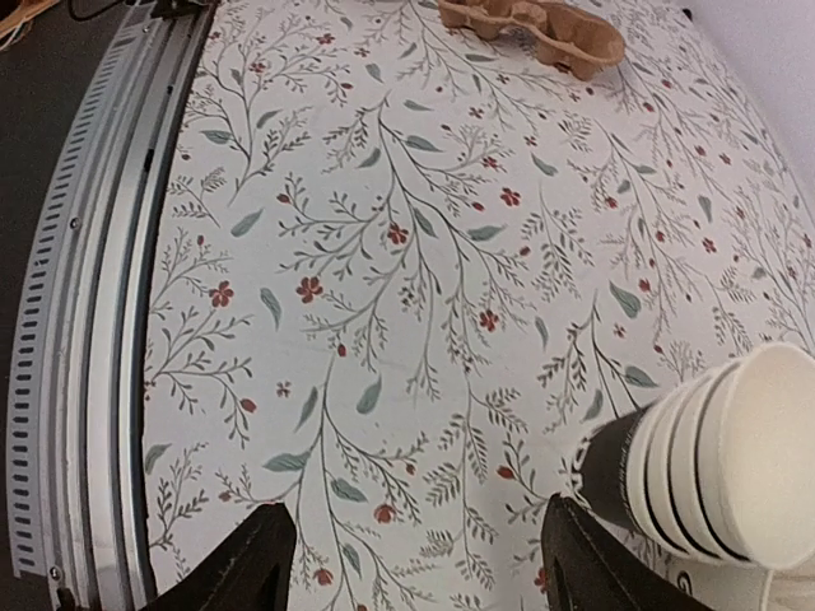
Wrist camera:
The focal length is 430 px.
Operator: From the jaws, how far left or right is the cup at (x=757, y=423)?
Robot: right 12.4 centimeters
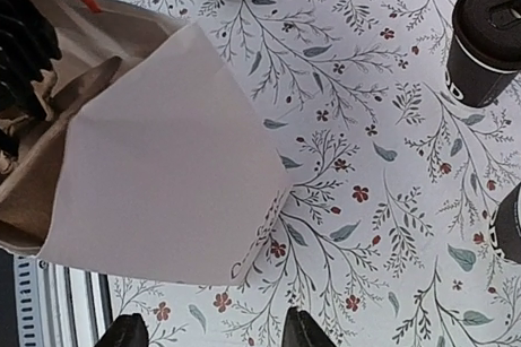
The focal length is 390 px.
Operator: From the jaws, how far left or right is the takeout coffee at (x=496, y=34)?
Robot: right 23.9 centimeters
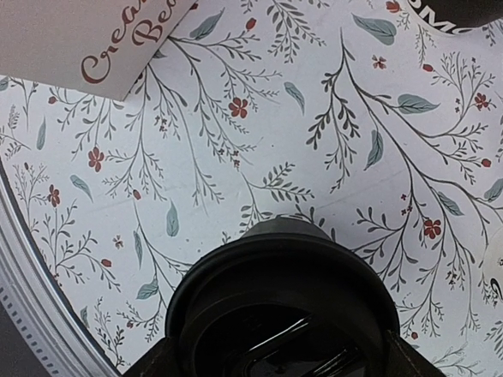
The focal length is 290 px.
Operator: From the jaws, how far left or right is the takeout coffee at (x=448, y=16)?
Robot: right 10.7 centimeters
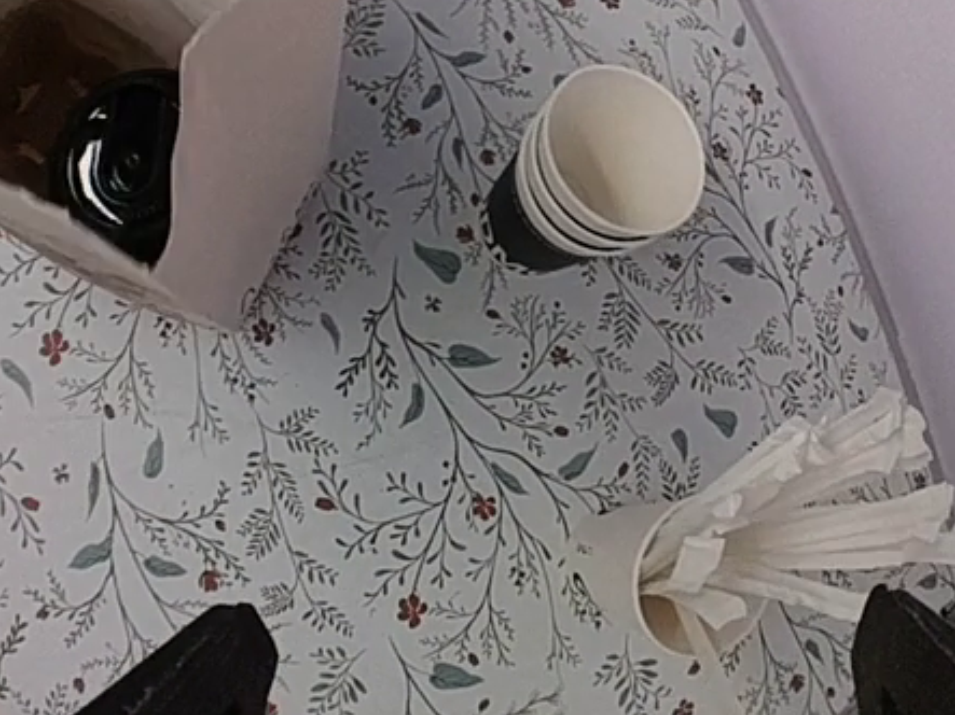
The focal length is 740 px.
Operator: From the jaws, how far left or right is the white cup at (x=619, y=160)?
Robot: right 3.7 centimeters
